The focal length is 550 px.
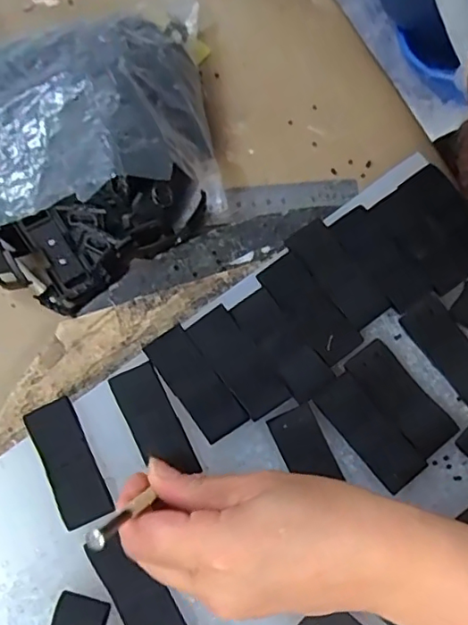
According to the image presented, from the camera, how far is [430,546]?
0.206 meters

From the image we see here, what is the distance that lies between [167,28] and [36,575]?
36.1 centimetres

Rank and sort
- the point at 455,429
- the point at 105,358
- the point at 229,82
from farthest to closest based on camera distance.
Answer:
1. the point at 229,82
2. the point at 105,358
3. the point at 455,429

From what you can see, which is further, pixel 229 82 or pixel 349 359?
pixel 229 82

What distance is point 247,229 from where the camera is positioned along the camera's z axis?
14.18 inches

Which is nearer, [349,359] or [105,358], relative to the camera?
[349,359]

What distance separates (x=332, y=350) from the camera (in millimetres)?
298

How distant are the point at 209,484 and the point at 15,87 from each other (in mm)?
275

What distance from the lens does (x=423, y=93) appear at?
1.186 m

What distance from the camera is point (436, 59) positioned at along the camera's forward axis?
1119mm

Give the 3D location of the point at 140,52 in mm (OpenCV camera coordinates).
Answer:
(-53, -152, 378)

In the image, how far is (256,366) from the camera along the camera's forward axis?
0.300 m

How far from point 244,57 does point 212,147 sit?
0.264ft

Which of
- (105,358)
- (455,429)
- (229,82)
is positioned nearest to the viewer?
(455,429)

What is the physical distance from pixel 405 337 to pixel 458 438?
0.063m

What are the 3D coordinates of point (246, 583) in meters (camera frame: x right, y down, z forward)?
(0.005, 0.107, 0.201)

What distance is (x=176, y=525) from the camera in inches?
8.38

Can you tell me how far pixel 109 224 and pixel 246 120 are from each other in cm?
12.1

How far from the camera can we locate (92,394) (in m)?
0.309

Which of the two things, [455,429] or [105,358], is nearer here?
[455,429]

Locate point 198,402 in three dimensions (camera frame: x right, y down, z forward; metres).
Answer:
(-0.017, 0.052, 0.298)

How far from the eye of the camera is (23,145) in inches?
14.12

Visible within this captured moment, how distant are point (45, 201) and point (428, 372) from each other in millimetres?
234
